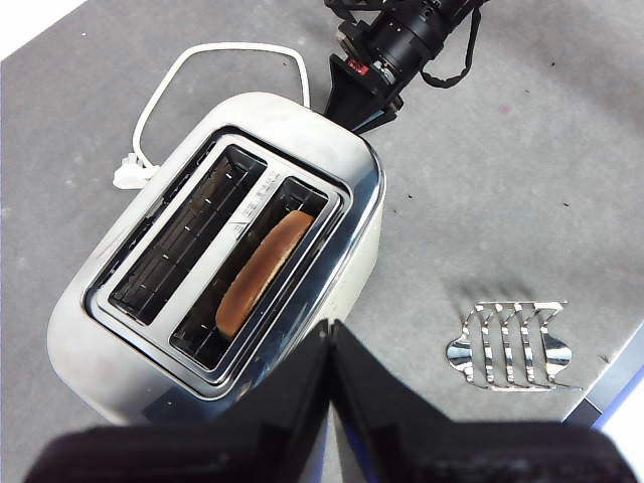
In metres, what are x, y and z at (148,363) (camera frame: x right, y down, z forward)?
(-0.114, 0.076, 0.288)

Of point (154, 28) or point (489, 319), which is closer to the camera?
point (489, 319)

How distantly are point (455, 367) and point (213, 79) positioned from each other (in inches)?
17.63

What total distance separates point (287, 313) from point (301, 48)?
16.49 inches

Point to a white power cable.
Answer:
(224,46)

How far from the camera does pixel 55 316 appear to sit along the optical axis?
30.3 cm

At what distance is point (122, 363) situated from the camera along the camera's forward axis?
289 mm

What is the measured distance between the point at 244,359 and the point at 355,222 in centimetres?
11.5

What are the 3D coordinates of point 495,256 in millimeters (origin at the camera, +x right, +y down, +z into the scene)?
(176, 15, 486)

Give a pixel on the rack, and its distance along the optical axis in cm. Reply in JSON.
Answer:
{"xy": [513, 343], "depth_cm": 45.4}

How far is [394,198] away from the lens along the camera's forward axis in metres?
0.51

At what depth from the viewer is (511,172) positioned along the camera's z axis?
20.36 inches

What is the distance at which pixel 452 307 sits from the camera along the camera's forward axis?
18.55 inches

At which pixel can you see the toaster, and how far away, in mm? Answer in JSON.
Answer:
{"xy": [232, 253], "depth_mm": 315}

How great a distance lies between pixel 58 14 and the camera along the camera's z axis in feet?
2.07

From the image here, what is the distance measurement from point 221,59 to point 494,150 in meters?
0.36

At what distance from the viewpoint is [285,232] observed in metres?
0.30

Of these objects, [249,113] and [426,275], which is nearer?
[249,113]

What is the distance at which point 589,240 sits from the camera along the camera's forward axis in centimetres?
48.6

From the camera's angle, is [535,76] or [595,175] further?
[535,76]
